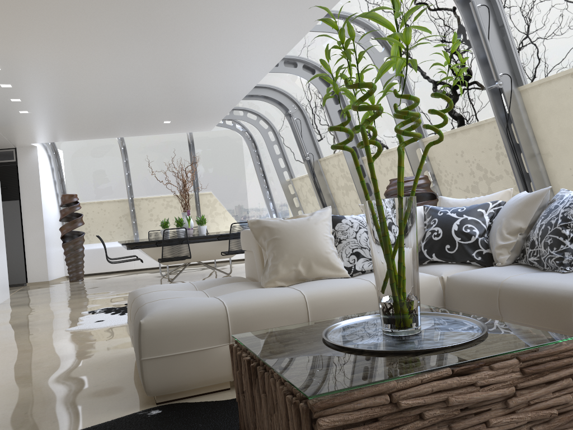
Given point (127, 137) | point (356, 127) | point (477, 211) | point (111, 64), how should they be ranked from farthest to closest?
point (127, 137)
point (111, 64)
point (477, 211)
point (356, 127)

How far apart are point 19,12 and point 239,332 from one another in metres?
3.59

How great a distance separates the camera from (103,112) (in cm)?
808

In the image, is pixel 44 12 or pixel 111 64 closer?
pixel 44 12

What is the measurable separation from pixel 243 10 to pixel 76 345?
336 centimetres

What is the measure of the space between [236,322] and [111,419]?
0.76 metres

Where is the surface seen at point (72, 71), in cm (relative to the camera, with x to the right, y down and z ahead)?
(-258, -173, 599)

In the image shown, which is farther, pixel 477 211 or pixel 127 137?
pixel 127 137

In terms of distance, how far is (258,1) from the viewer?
178 inches

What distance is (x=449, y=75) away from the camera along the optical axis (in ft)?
17.8

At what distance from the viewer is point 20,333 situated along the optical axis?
16.2ft

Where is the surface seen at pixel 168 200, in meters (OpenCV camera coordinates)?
(-2.83, -0.36, 11.91)

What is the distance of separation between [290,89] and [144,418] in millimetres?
6964

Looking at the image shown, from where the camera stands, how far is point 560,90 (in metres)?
4.23

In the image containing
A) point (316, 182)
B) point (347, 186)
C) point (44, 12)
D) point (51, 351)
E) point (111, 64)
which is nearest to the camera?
point (51, 351)

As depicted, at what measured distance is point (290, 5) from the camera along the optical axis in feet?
15.3

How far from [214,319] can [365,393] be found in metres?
1.39

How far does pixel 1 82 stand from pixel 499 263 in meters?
6.07

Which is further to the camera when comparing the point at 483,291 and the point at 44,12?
the point at 44,12

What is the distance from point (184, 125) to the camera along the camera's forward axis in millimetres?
9662

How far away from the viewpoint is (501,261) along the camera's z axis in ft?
9.94

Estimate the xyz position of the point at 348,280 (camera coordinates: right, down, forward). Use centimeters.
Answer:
(39, 41, 310)

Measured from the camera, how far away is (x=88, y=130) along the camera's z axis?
933 cm
